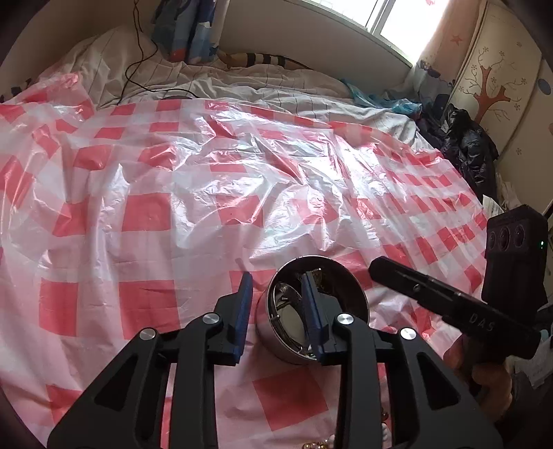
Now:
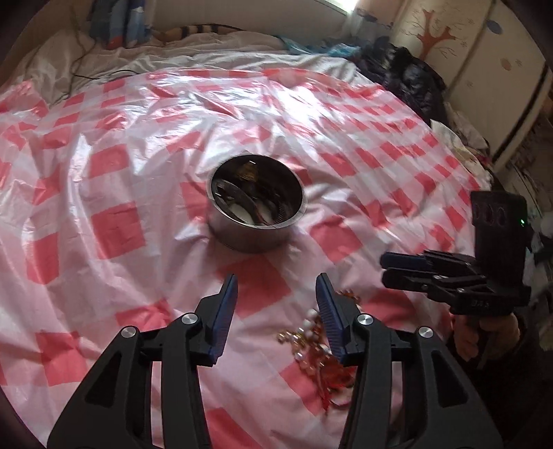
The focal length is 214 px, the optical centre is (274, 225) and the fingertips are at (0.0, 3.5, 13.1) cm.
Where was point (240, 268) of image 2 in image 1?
[281, 380]
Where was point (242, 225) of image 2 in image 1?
[292, 351]
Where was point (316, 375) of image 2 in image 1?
out of view
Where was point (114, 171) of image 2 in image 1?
[152, 231]
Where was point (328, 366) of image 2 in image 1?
out of view
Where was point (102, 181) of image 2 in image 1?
[137, 240]
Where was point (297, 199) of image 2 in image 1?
[358, 310]
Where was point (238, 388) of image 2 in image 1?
out of view
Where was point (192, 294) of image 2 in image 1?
[228, 402]
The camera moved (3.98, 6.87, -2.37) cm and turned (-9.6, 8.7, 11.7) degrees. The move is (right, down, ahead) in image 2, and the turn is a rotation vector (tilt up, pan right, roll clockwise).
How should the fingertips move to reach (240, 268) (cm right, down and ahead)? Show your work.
In image 1: (281, 380)
Lens distortion: too large to triangulate
Estimated depth: about 19.7 cm
Right of the camera: about -3.3 cm
Down from the camera: about 4.1 cm
From the fingertips = (right, down, depth) - fingertips = (-3.3, 4.1, 19.7) - (0.0, 3.5, 13.1) = (-3.3, 0.6, 6.6) cm
Between the fingers? no
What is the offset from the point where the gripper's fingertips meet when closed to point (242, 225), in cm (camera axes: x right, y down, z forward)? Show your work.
In image 1: (292, 351)
Lens distortion: too large to triangulate
Estimated depth: about 17.6 cm
Right of the camera = (x - centre x) * depth / focal length = (242 - 274) * 17.6 / 214 = -2.6 cm
Down from the camera = (y - centre y) * depth / focal length = (225 - 225) * 17.6 / 214 = 0.0 cm
From the fingertips = (right, down, depth) - fingertips = (-2.6, 0.0, 17.6) - (0.0, 3.5, 13.1) = (-2.6, -3.5, 4.5) cm
Between the fingers? no
